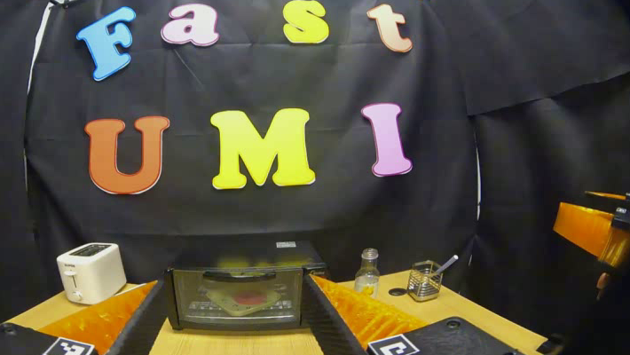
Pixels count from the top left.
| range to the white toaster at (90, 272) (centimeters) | 47.9 |
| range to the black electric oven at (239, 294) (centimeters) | 50.1 |
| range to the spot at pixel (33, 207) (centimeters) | 58.9 |
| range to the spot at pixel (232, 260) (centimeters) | 52.7 |
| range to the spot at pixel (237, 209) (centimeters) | 81.9 |
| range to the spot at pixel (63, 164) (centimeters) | 65.4 |
